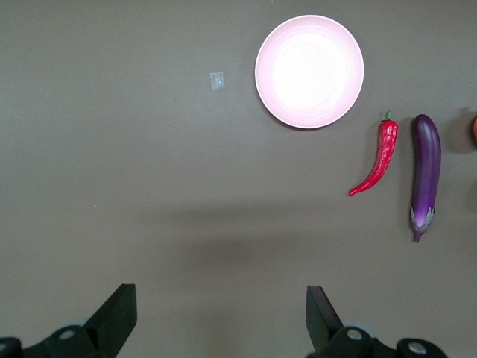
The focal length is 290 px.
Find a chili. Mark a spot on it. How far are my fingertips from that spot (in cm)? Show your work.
Where the fingertips would meet: at (222, 291), depth ≈ 16.4 cm
Chili: at (378, 160), depth ≈ 55.3 cm
Ahead = object depth − fingertip depth = 55.3 − 16.4 = 38.9 cm
Right of the fingertips ≈ 27.5 cm
Down from the fingertips ≈ -10.4 cm
Distance = √(ahead² + right² + down²) = √(38.9² + 27.5² + (-10.4)²) = 48.8 cm
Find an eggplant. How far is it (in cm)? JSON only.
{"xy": [425, 174], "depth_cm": 54.1}
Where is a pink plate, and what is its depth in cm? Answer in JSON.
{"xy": [308, 71], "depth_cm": 53.6}
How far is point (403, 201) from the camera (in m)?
0.580
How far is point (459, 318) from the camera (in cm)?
61.3
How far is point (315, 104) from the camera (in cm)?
54.4
